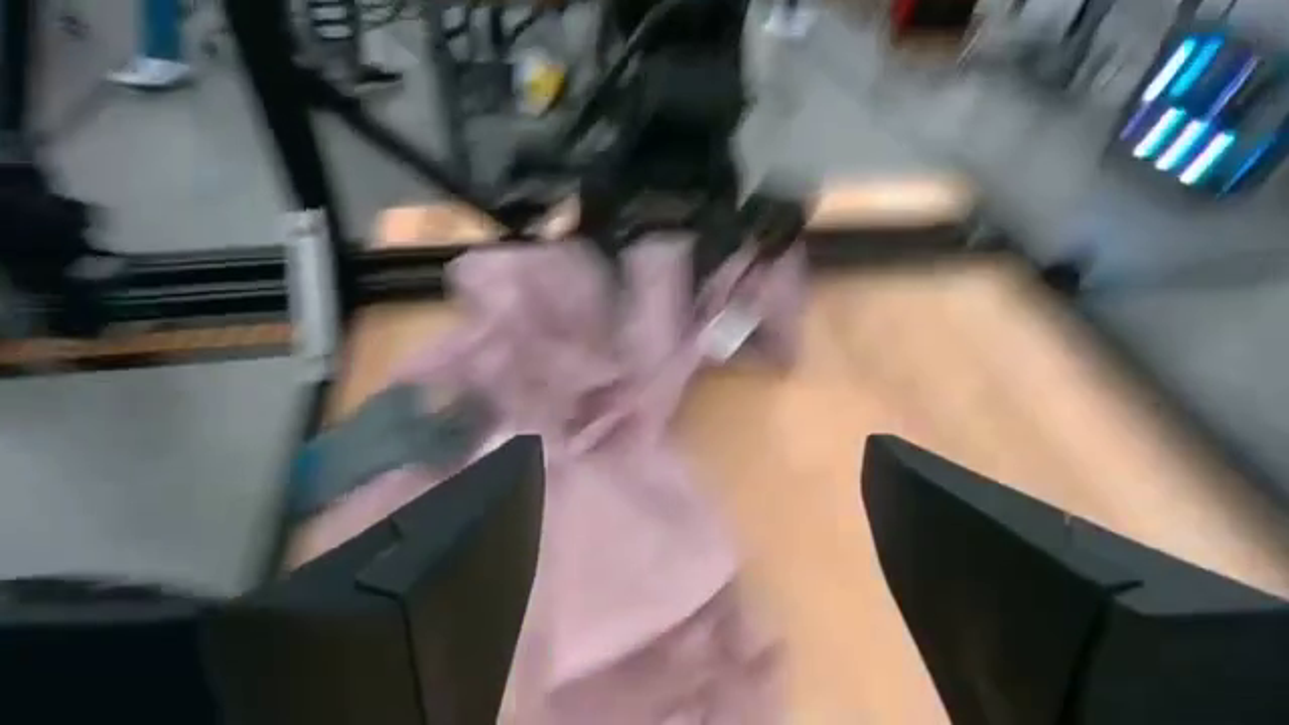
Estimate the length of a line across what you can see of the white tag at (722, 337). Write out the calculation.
True size ≈ 5.6 cm
Edge pixels: (706, 356), (746, 310)
Size in pixels = sqrt((746 - 706)^2 + (356 - 310)^2) = 61 px
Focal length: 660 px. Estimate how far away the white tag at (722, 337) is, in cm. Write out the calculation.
Depth = focal length * true size / size in pixels = 660 * 5.6 / 61 = 60.6 cm
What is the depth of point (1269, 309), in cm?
199.4
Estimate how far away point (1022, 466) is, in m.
0.519
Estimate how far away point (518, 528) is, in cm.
9.0
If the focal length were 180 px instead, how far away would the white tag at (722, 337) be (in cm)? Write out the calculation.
Depth = focal length * true size / size in pixels = 180 * 5.6 / 61 = 16.5 cm
